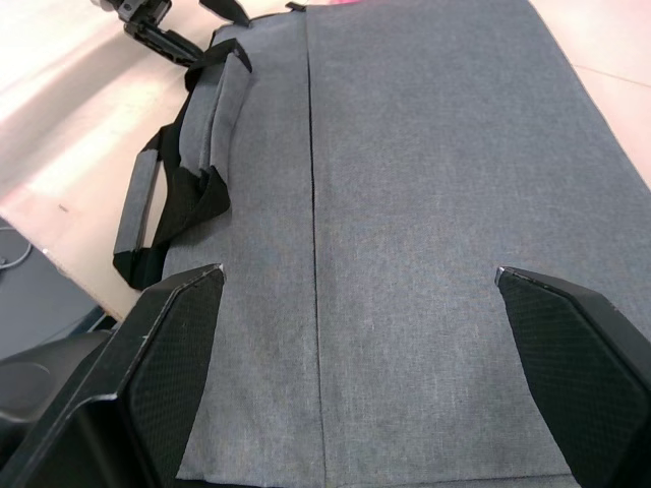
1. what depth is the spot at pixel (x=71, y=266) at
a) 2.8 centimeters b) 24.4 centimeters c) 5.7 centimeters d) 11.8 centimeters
b)
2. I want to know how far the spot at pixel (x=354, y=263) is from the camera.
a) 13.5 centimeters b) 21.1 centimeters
b)
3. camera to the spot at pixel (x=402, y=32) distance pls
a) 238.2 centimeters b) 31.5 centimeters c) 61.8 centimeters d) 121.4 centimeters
b)
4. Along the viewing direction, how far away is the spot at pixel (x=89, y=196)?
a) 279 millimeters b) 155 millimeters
a)
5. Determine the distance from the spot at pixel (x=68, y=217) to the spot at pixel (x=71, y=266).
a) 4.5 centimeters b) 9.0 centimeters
a)
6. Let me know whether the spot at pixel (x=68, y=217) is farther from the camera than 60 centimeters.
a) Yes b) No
b)
